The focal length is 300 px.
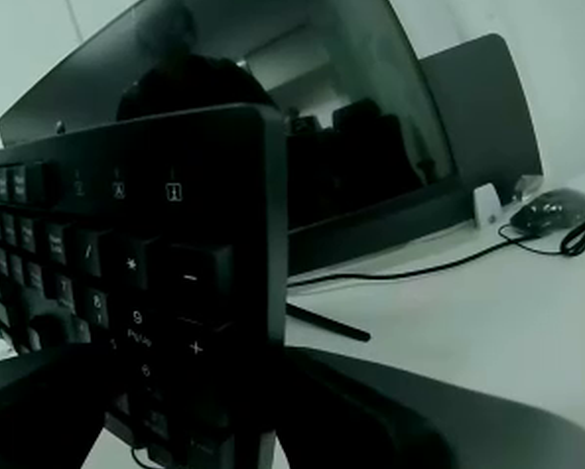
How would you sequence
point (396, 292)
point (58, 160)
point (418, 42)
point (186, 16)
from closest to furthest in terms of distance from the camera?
point (58, 160) < point (186, 16) < point (396, 292) < point (418, 42)

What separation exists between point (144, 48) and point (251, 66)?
0.14m

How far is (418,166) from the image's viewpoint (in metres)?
0.33

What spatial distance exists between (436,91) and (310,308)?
1.121 feet

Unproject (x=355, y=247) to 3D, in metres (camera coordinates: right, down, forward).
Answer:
(0.096, 0.020, 0.477)

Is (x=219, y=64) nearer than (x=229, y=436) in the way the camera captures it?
No

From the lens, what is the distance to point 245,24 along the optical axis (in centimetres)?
29.2

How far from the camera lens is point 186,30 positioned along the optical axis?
0.29 m

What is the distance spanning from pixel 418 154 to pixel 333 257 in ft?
0.68

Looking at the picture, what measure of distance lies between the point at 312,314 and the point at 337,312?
1.23 inches

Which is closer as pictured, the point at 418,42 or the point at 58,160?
the point at 58,160

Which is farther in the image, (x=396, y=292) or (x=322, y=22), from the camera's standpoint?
(x=396, y=292)

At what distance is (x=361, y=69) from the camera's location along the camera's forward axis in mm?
303

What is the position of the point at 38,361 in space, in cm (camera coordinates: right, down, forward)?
(-5.9, 3.4, 5.3)

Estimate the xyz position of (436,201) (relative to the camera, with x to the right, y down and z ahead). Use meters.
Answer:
(0.214, -0.044, 0.452)

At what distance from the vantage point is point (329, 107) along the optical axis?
1.039 ft

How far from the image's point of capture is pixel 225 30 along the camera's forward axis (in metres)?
0.29

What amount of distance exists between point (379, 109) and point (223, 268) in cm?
30.6

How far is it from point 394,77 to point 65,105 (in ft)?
1.44

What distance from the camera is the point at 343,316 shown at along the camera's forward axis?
0.37m

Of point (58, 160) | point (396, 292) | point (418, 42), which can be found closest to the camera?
point (58, 160)

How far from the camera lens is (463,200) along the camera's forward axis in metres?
0.45

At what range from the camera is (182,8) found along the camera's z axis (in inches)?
11.24
